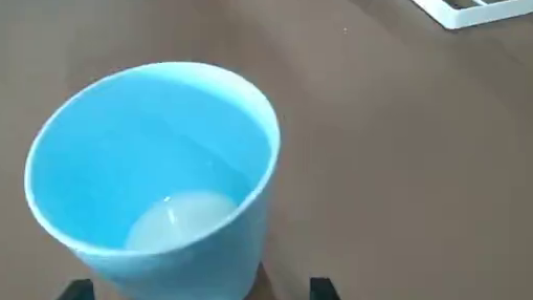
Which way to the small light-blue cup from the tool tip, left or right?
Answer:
left
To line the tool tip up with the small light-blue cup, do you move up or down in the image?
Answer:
up
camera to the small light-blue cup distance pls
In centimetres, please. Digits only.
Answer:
16.2
